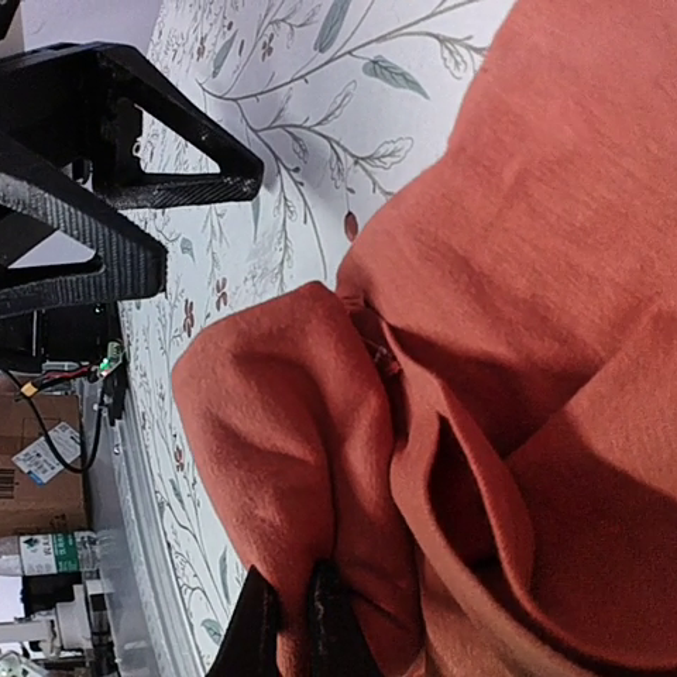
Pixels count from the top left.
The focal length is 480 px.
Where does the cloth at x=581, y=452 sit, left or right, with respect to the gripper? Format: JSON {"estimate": "right"}
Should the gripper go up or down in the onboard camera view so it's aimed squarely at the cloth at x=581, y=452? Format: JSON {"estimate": "up"}
